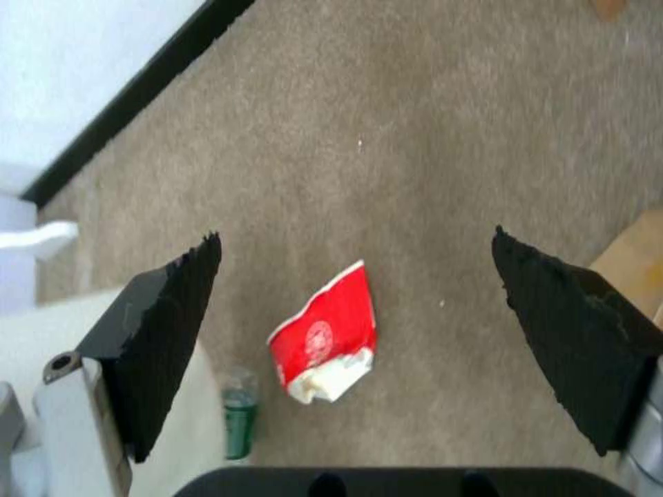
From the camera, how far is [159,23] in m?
0.625

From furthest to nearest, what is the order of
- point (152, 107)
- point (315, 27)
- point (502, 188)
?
1. point (152, 107)
2. point (315, 27)
3. point (502, 188)

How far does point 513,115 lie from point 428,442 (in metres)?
0.300

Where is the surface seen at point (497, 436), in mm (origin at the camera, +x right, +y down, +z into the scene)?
(178, 150, 359)

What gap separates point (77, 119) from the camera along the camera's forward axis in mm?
729

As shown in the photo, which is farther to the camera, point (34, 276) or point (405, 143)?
point (34, 276)

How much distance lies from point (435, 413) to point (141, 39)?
0.698 metres

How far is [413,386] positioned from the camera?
40.3cm

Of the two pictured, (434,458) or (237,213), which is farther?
(237,213)

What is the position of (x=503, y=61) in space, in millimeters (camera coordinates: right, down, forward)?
(204, -168, 397)

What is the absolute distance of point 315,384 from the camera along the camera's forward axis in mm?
463

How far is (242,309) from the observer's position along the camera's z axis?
51.8 cm

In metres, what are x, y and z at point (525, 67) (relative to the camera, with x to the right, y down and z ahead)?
(0.223, -0.158, 0.385)

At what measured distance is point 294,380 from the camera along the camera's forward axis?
18.73 inches

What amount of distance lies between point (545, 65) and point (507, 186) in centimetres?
11.0

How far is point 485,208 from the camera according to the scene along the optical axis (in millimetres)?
388

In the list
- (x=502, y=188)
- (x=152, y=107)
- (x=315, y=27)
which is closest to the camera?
(x=502, y=188)

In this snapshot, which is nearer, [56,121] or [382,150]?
[382,150]

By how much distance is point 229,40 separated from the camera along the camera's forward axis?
1.922 feet

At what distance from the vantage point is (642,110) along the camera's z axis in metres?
0.334

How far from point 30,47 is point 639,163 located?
2.939 feet

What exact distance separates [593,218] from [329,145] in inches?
12.56

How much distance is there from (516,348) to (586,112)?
0.665 feet
